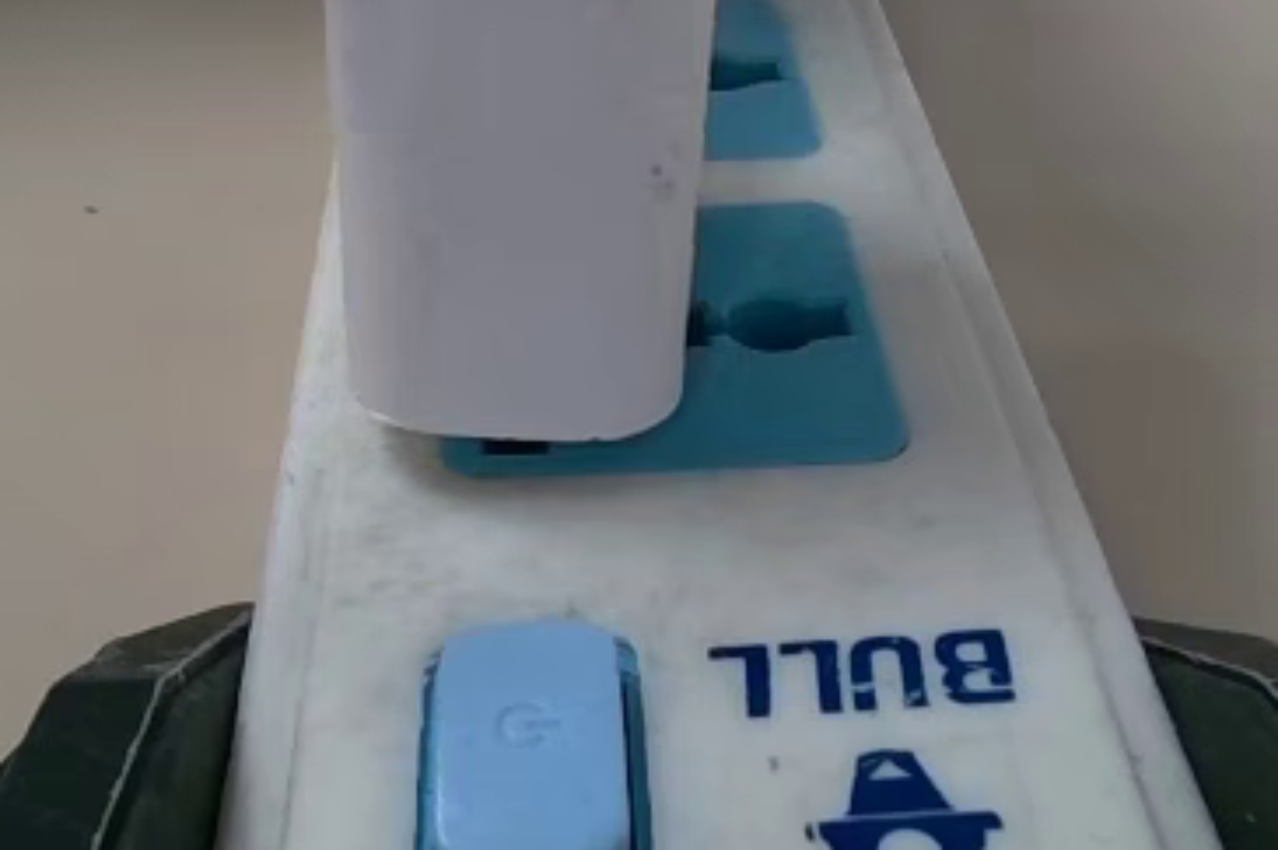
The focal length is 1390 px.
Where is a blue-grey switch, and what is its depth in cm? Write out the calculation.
Location: (526, 760)
Edges: (426, 774), (629, 765)
Size in pixels = √((629 - 426)² + (774 - 765)²) = 203 px
Real size ≈ 1.1 cm
Depth = focal length · real size / size in pixels = 1390 · 1.1 / 203 = 7.5 cm
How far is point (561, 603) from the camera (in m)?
0.084
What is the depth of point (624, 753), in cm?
7.5
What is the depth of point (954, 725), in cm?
7.7
